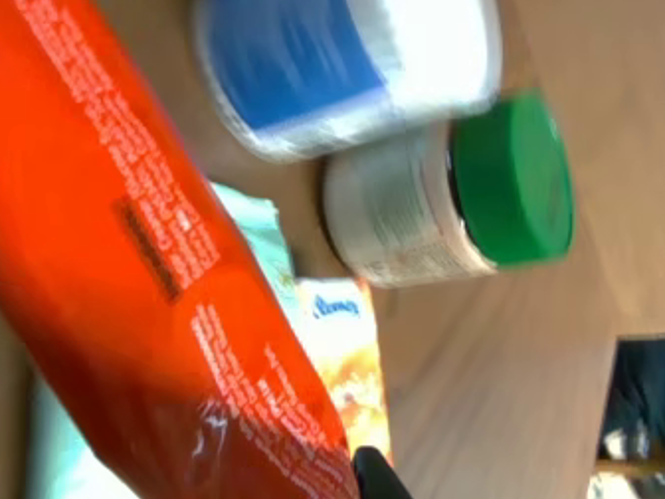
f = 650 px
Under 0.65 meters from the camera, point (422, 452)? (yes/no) Yes
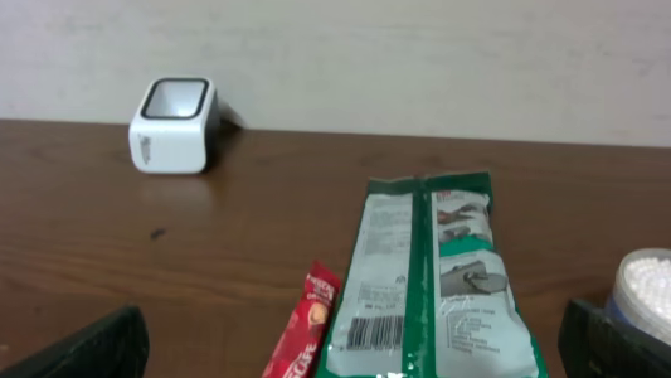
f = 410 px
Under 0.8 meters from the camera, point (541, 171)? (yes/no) Yes
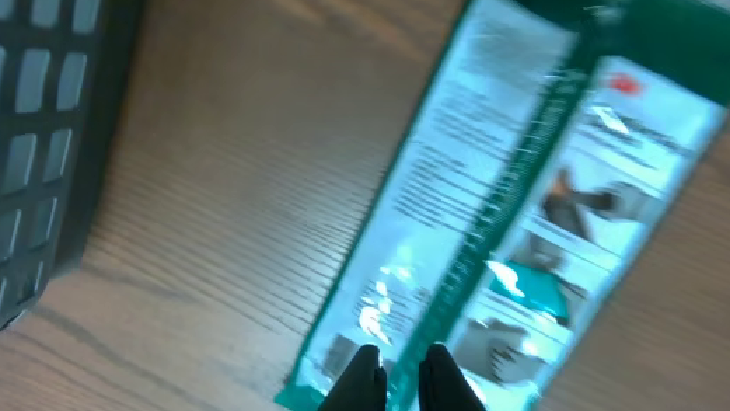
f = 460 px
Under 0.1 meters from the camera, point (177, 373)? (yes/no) No
